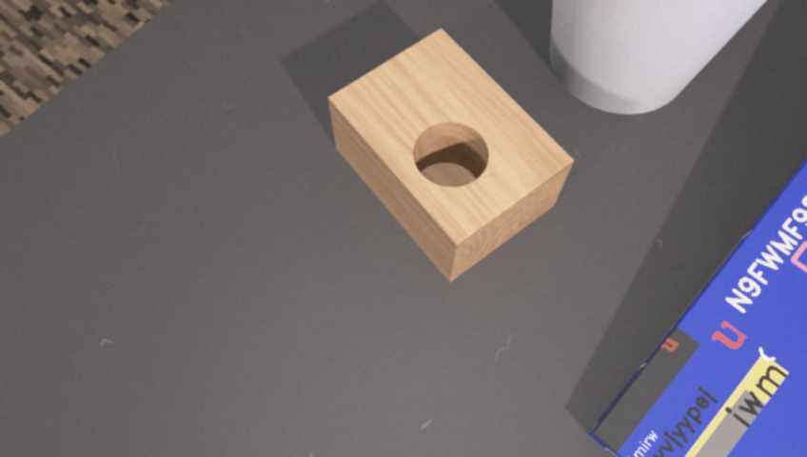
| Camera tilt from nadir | 25 deg |
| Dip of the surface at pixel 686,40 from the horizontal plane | 82 deg |
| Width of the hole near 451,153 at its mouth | 26mm |
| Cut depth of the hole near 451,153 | 28mm |
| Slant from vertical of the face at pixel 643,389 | 81 deg |
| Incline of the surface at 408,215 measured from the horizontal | 90 deg |
